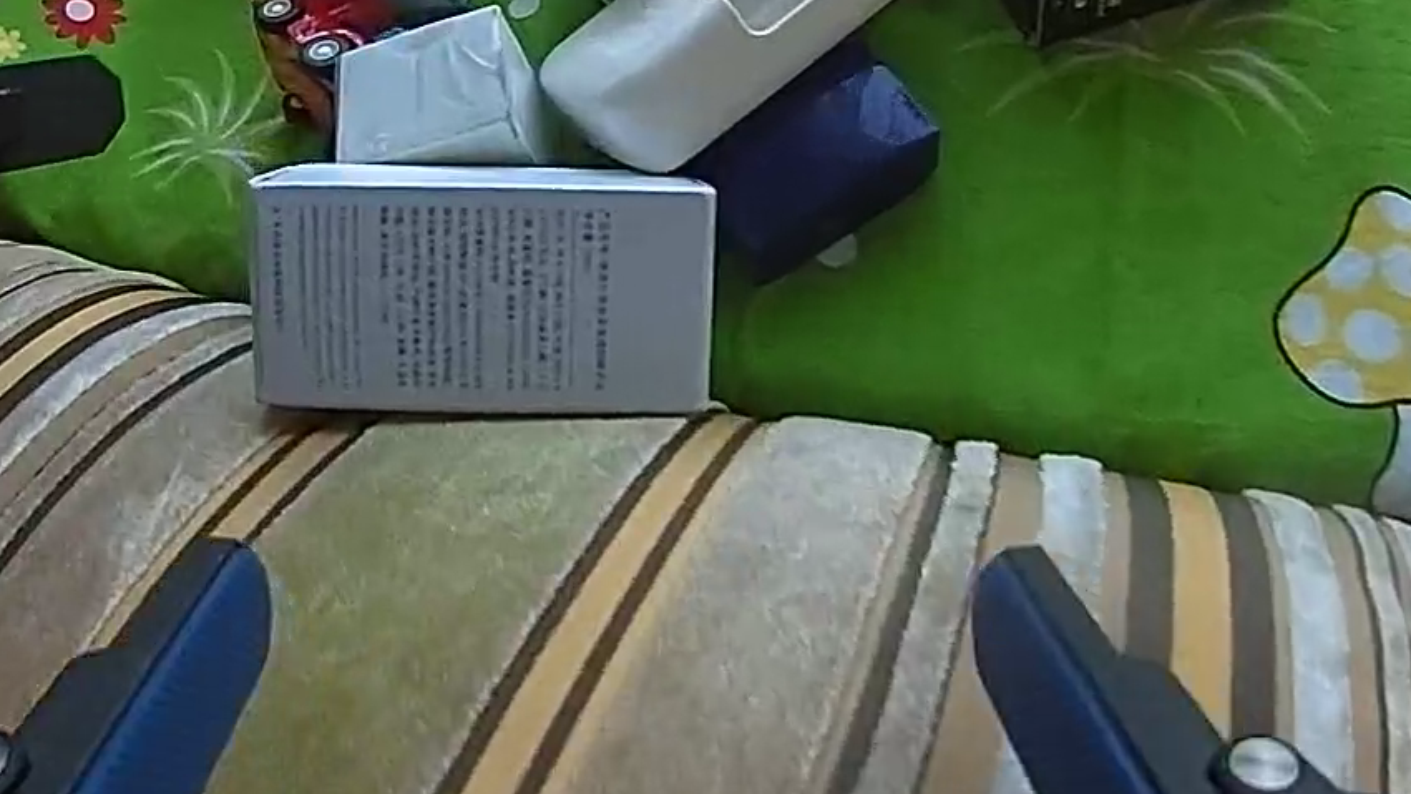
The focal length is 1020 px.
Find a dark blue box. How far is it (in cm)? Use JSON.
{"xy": [825, 160], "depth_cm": 20.1}
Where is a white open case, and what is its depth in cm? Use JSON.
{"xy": [726, 44], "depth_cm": 19.3}
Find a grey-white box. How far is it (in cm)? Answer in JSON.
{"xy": [485, 288], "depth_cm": 17.4}
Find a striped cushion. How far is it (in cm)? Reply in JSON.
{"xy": [610, 733], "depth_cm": 12.1}
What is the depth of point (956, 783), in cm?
11.1
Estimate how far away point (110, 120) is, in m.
0.169
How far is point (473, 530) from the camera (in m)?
0.154
